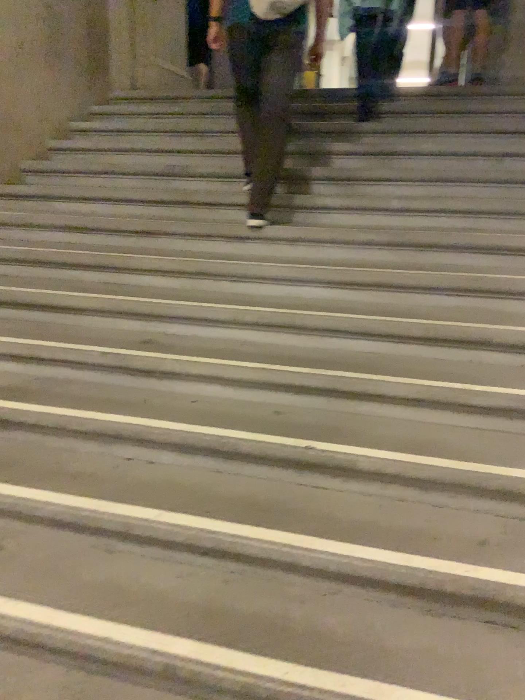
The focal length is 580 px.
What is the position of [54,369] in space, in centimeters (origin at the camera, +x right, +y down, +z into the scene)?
(-90, 12, 251)

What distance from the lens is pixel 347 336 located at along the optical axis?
246 centimetres

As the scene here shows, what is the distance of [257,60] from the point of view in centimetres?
286

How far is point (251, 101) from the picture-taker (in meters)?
2.94

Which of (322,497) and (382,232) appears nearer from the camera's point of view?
(322,497)

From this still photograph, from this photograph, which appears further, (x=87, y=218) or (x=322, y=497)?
(x=87, y=218)

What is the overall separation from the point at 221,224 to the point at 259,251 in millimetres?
433

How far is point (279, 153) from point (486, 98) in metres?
2.19

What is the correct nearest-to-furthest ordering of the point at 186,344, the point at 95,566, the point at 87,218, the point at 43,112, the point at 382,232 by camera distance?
the point at 95,566, the point at 186,344, the point at 382,232, the point at 87,218, the point at 43,112

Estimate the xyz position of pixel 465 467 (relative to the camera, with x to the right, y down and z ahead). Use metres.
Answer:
(0.65, 0.40, 1.85)

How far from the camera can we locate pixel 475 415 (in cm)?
208

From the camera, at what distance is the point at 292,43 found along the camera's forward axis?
291 cm

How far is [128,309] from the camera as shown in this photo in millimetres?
2818

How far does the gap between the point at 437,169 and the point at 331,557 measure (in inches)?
103

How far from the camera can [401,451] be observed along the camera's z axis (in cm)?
202

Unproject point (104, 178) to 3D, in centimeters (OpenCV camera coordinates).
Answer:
(-107, -112, 394)

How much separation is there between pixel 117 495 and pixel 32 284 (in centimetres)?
157

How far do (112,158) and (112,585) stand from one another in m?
3.24

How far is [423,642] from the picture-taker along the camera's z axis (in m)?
1.52

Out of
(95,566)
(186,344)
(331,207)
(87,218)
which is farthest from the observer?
(87,218)

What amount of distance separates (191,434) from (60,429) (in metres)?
0.54

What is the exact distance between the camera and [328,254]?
2.89 meters
